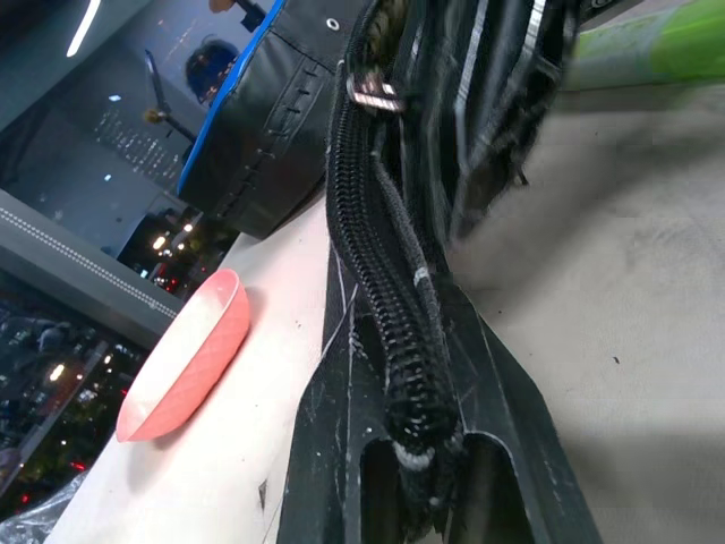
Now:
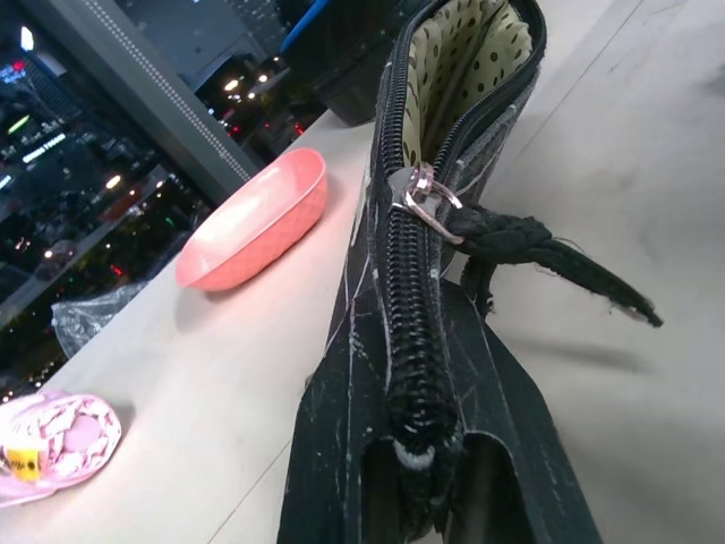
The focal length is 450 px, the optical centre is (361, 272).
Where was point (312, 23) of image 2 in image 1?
[196, 160]
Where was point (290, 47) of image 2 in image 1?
[184, 187]
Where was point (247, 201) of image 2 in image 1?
[178, 337]
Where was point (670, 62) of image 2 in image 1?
hidden
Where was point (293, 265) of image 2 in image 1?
[232, 381]
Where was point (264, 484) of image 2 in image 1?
out of view
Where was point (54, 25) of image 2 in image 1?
out of view
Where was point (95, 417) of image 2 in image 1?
out of view
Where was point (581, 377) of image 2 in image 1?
hidden
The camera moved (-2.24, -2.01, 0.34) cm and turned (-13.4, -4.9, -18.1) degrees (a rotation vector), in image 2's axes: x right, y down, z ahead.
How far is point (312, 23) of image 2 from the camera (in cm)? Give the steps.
Match in image 1: (196, 160)
Lens distortion: small
Without the rotation = (196, 160) rotated by (13.4, 4.9, 18.1) degrees = (286, 0)
Shift in x = 286 - 312 = -26 px
Pixels from centre = 286 - 361 = -75 px
Depth = (focal length × move right - pixels from centre × move ahead) / shift = (450 × (-2.24) - (-75) × 0.34) / (-26) = (-1008 - (-25.5)) / (-26) = -982.5 / (-26) = 37.8 cm
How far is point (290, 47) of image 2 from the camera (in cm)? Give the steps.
Match in image 1: (184, 187)
Lens distortion: small
Without the rotation = (184, 187) rotated by (13.4, 4.9, 18.1) degrees = (267, 27)
Shift in x = 267 - 290 = -23 px
Pixels from centre = 267 - 361 = -94 px
Depth = (focal length × move right - pixels from centre × move ahead) / shift = (450 × (-2.24) - (-94) × 0.34) / (-23) = (-1008 - (-31.96)) / (-23) = -976.04 / (-23) = 42.4 cm
